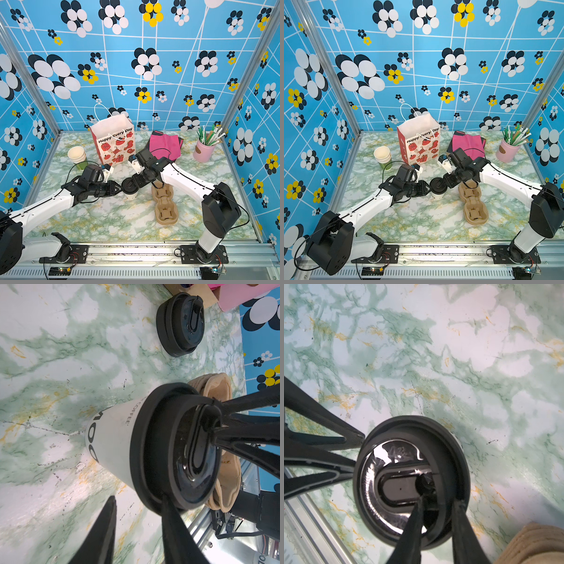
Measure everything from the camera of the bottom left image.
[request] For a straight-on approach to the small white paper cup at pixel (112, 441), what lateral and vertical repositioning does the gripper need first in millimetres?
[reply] left 17; up 20
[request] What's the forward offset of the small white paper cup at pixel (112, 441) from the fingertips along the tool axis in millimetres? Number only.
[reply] 31
